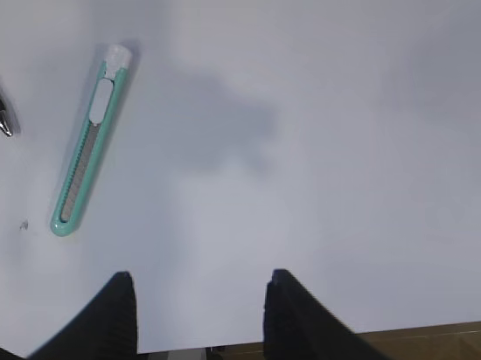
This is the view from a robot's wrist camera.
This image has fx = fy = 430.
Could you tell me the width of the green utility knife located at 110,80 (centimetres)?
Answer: 1.5 centimetres
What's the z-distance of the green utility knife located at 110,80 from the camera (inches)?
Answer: 10.5 inches
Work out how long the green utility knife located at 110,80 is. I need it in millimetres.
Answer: 128 millimetres
